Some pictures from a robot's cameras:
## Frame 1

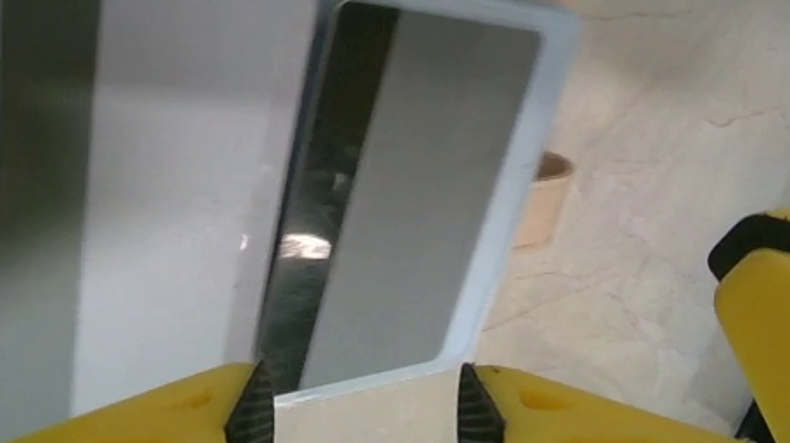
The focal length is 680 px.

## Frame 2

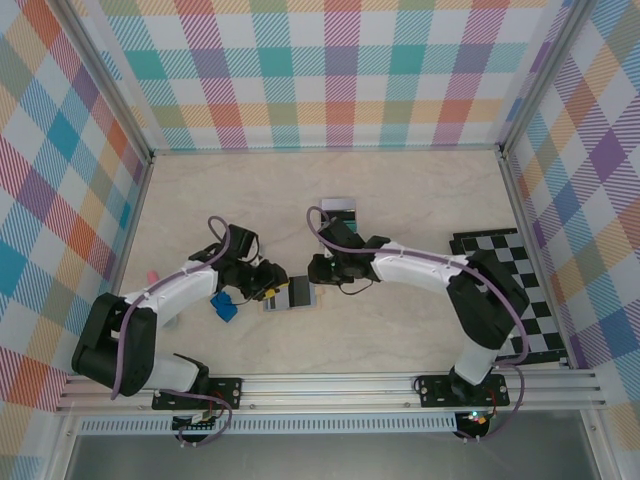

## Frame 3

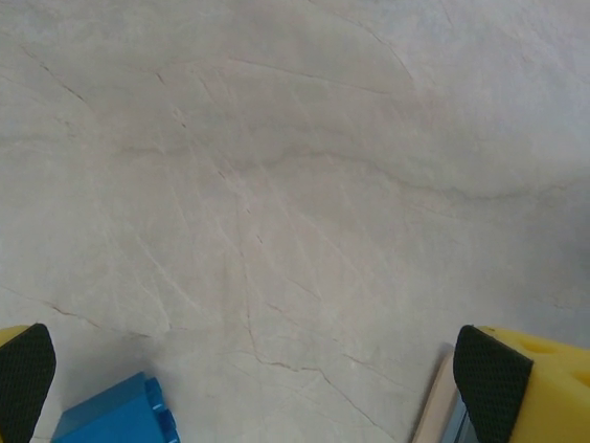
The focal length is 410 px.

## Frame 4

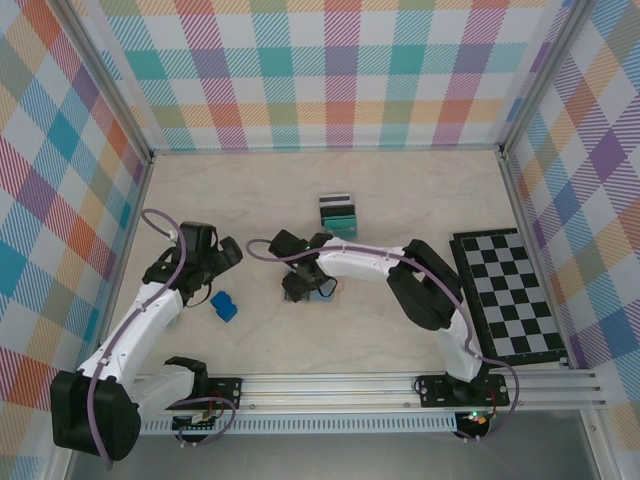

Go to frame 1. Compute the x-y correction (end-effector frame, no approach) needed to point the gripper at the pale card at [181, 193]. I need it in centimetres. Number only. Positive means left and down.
+3.0, -1.6
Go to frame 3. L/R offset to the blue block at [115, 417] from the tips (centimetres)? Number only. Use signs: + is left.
+5.4
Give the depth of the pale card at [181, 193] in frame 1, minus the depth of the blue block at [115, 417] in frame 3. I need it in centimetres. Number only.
-4.8
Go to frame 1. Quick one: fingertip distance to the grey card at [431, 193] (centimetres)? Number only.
6.4
